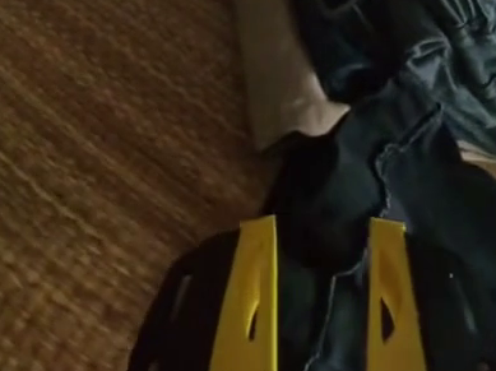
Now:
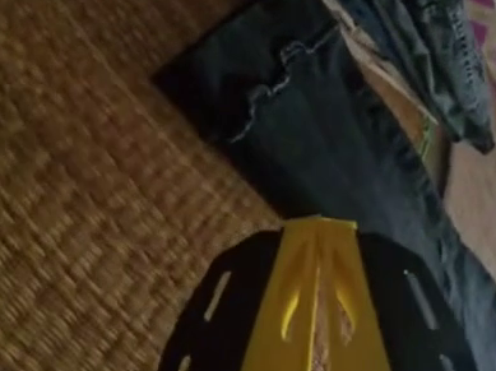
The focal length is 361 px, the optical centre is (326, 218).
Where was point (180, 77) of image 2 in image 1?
hidden
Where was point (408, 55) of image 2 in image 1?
[479, 130]
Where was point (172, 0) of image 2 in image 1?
[199, 232]
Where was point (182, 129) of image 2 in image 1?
out of view
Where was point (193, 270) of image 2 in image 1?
out of view
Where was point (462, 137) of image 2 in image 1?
out of view
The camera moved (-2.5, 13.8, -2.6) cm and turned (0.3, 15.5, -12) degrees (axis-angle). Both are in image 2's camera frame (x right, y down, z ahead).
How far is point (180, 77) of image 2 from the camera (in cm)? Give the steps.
Match in image 1: hidden, so can't triangulate
Estimated depth ≈ 19.6 cm
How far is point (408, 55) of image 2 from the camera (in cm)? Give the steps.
Match in image 1: (479, 130)
Lens distortion: too large to triangulate
Estimated depth ≈ 41.9 cm
